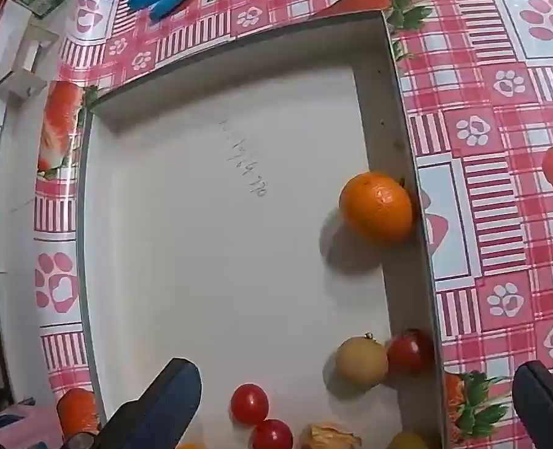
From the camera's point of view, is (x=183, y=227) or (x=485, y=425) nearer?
(x=485, y=425)

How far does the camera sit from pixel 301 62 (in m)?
0.220

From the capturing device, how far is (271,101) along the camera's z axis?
22.3 cm

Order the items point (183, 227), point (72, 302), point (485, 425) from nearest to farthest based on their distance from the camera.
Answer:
point (485, 425)
point (183, 227)
point (72, 302)

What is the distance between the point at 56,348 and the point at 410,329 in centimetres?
24.3

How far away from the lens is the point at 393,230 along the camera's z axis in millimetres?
161

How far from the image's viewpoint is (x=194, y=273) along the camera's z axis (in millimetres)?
226

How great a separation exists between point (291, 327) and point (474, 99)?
16.5 cm

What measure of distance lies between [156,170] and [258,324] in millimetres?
123

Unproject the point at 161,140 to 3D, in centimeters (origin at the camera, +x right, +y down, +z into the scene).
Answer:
(-8.1, -5.8, 24.9)

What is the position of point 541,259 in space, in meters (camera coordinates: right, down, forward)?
(0.136, 0.016, 0.161)

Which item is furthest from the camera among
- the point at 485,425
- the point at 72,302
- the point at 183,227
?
the point at 72,302

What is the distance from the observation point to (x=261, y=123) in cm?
22.4

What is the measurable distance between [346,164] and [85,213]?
19.1 centimetres

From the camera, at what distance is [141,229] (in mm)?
246

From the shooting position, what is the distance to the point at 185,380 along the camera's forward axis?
0.343 ft

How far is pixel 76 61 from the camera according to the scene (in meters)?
0.285

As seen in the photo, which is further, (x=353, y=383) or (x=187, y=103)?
(x=187, y=103)

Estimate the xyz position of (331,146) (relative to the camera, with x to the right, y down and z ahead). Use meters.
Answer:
(0.029, -0.044, 0.207)

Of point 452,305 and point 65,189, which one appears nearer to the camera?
point 452,305

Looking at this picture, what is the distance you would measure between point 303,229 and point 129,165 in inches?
5.51

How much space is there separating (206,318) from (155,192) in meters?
0.089

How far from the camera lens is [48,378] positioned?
0.223 m
